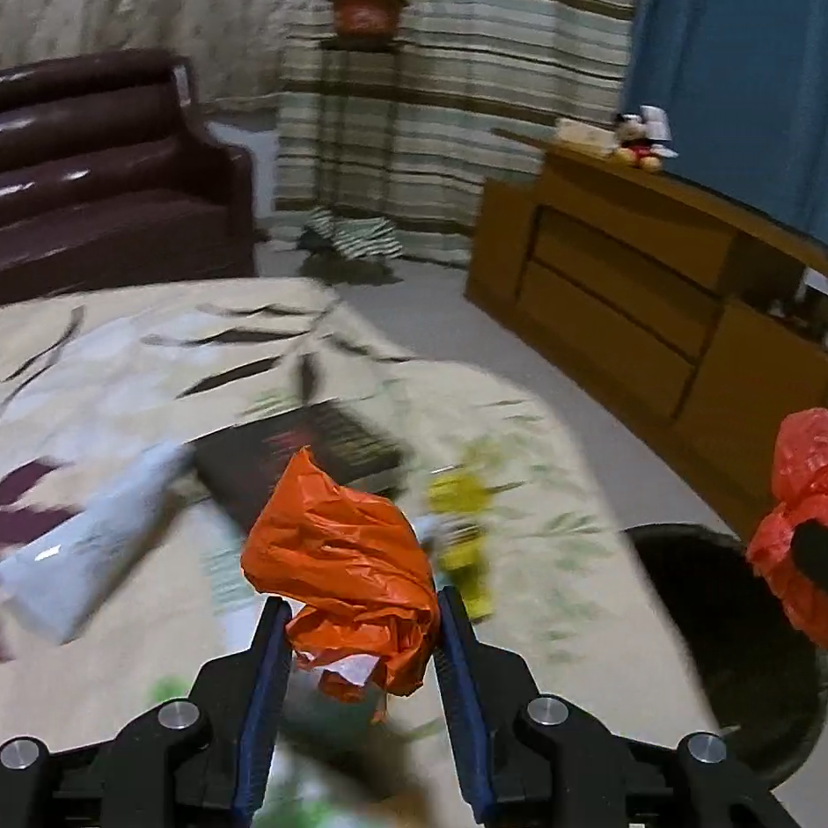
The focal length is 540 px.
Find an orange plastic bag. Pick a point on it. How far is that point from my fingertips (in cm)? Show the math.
Where the fingertips would meet: pixel (359, 618), depth ≈ 13.1 cm
Orange plastic bag: pixel (331, 547), depth ≈ 11.4 cm
Forward = object depth - fingertip depth = 11.4 - 13.1 = -1.7 cm
Right of the fingertips ≈ -0.6 cm
Down from the fingertips ≈ -2.0 cm
Distance = √(forward² + right² + down²) = √((-1.7)² + (-0.6)² + (-2.0)²) = 2.7 cm
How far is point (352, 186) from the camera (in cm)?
197.5
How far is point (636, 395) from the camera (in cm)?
134.9
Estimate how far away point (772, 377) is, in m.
0.93
